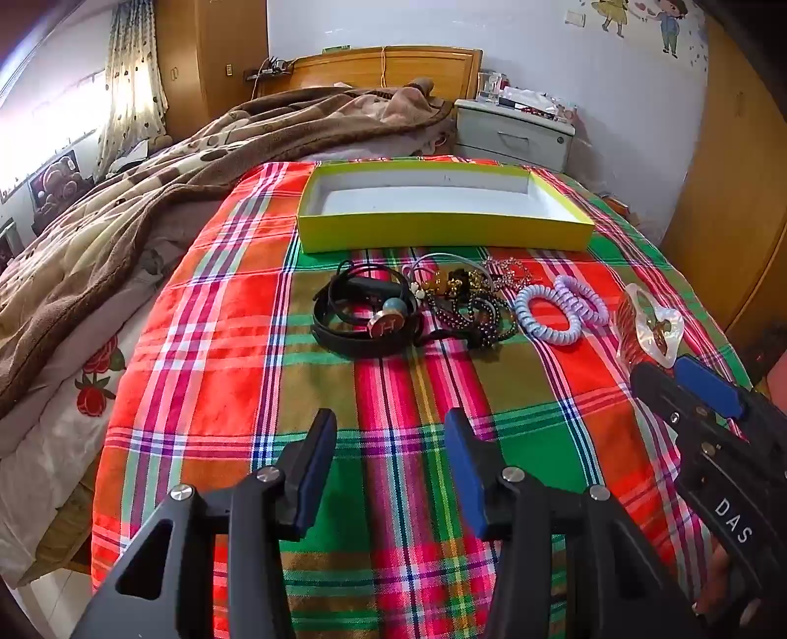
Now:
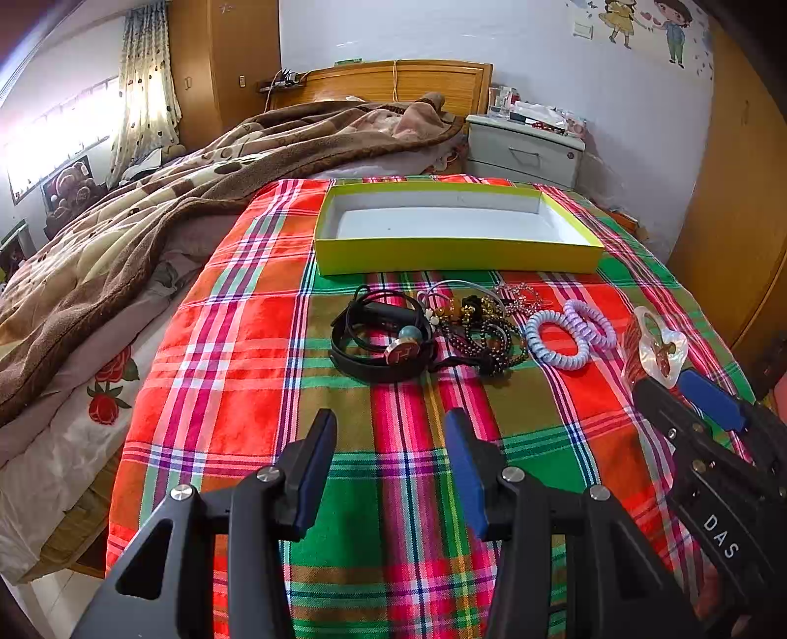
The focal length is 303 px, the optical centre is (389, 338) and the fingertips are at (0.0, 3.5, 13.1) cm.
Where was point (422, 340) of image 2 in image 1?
[407, 313]
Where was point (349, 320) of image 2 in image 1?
[332, 293]
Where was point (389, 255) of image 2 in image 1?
[374, 231]
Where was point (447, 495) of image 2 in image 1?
[436, 474]
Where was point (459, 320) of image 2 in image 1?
[446, 294]
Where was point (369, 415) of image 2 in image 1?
[353, 391]
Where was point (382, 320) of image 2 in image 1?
[366, 294]
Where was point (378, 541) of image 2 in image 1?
[365, 525]
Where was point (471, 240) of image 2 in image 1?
[458, 213]
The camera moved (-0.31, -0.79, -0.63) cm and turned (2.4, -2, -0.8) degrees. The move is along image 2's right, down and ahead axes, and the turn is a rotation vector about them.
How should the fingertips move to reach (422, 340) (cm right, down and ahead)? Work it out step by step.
In image 1: (407, 313)
Lens distortion: small
With the camera's turn undone = (407, 313) rotated by (-2.4, 2, 0.8) degrees = (418, 326)
Shift in y = 326 - 340 = -14 px
Pixels from centre = 326 - 338 = -12 px
Depth = (focal length · move down - pixels from centre · move ahead) / shift = (303 · (-0.79) - (-12) · (-0.63)) / (-14) = (-239.37 - 7.56) / (-14) = -246.93 / (-14) = 17.6 cm
Right of the camera = (x - centre x) · depth / focal length = (422 - 389) · 17.6 / 303 = 1.9 cm
Down from the camera = (y - centre y) · depth / focal length = (340 - 338) · 17.6 / 303 = 0.1 cm
Offset = (right, down, depth) - fingertips = (1.9, 0.1, 17.6) - (0.0, 3.5, 13.1) = (1.9, -3.4, 4.5) cm
Between the fingers? no
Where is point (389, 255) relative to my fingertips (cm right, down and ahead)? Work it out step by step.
In image 1: (374, 231)
Lens distortion: too large to triangulate
Depth ≈ 23.7 cm
Right of the camera = (x - centre x) · depth / focal length = (389 - 389) · 23.7 / 303 = 0.0 cm
Down from the camera = (y - centre y) · depth / focal length = (255 - 338) · 23.7 / 303 = -6.5 cm
Offset = (right, down, depth) - fingertips = (0.0, -6.5, 23.7) - (0.0, 3.5, 13.1) = (0.0, -10.0, 10.6) cm
Between the fingers? no
